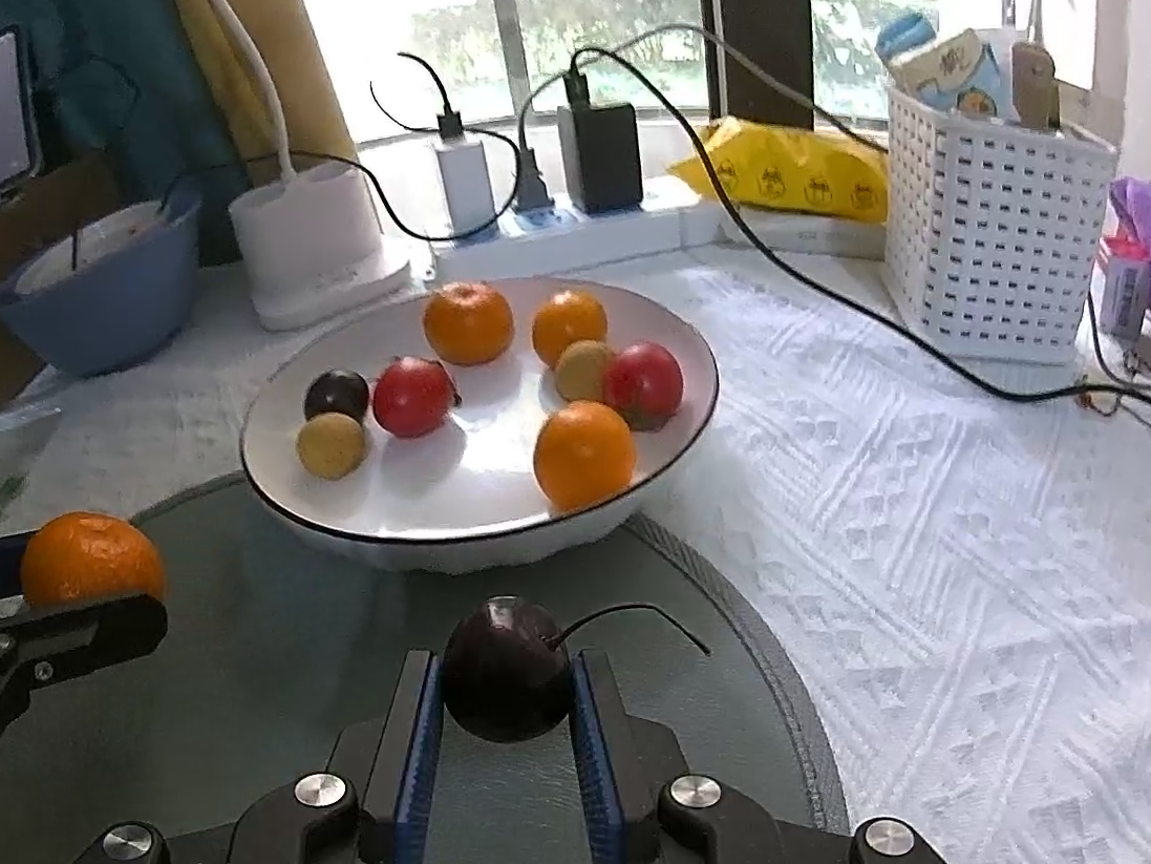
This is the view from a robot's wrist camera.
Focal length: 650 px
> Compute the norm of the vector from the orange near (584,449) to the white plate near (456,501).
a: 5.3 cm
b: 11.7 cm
a: 5.3 cm
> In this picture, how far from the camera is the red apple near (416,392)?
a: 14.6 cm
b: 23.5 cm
b: 23.5 cm
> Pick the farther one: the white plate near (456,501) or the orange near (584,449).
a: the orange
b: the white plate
b: the white plate
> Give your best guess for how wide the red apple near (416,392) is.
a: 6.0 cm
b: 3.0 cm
b: 3.0 cm
